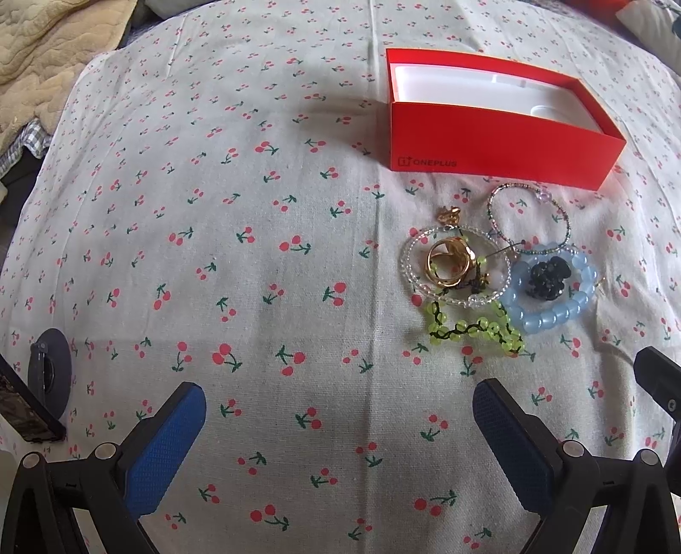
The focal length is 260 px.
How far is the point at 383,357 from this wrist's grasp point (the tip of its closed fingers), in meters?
0.03

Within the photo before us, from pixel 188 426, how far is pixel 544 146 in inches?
9.84

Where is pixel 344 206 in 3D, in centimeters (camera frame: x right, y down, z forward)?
(0.2, -5.1, 19.4)

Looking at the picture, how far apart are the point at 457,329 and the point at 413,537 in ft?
0.35

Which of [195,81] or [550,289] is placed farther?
[195,81]

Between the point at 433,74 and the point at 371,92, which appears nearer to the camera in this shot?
the point at 433,74

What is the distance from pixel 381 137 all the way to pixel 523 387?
197mm

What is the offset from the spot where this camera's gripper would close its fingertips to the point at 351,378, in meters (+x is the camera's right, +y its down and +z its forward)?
(0.005, 0.010, 0.017)

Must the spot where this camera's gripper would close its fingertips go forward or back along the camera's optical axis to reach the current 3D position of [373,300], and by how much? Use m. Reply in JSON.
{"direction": "forward", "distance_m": 0.037}

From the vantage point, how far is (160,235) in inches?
7.81

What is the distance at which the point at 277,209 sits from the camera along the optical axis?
196 mm

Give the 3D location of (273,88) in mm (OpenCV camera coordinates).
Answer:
(-67, -194, 259)

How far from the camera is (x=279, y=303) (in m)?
0.17

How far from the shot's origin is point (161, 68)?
34.2 centimetres

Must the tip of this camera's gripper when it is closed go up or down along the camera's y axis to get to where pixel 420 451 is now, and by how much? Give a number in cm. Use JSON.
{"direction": "down", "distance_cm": 4.1}

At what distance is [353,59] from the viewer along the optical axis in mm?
270

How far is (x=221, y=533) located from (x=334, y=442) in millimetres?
83

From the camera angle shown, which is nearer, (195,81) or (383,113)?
(383,113)

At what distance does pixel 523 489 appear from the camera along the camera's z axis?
0.207 ft

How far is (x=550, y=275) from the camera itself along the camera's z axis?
156 millimetres

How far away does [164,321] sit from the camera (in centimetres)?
17.3

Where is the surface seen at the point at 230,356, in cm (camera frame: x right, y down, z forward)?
(-5.9, 3.7, 16.0)

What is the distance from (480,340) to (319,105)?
0.22 m

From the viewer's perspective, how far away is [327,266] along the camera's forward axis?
0.588 ft

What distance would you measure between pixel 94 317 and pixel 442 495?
0.825 ft

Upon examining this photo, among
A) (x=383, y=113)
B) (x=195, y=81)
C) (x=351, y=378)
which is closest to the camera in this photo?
(x=351, y=378)

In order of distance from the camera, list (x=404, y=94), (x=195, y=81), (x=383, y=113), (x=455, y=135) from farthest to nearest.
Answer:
1. (x=195, y=81)
2. (x=383, y=113)
3. (x=404, y=94)
4. (x=455, y=135)
